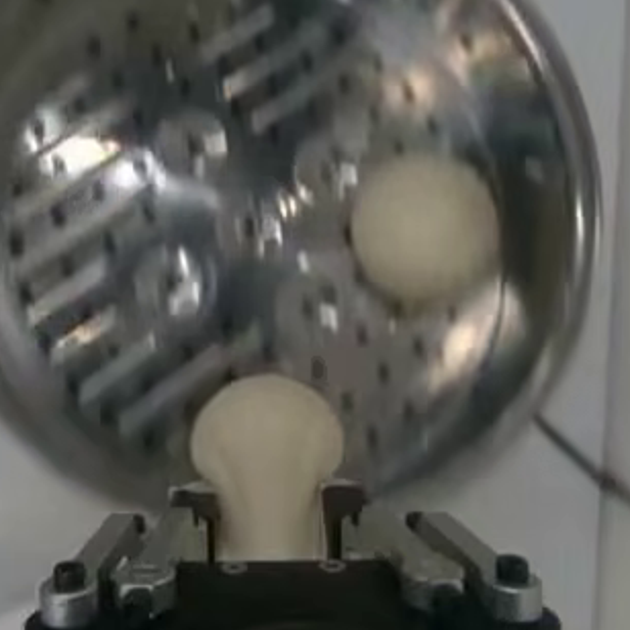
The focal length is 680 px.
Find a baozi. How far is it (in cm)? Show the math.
Location: (420, 226)
Opposite edges: (405, 153), (443, 306)
Span in pixels = sqrt((443 - 405)^2 + (306 - 153)^2) = 158 px
Actual span ≈ 8.0 cm
Distance = focal length * actual span / span in pixels = 680 * 8.0 / 158 = 34.4 cm
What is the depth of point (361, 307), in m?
0.35
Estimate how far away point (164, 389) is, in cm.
33.7
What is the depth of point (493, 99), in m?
0.33
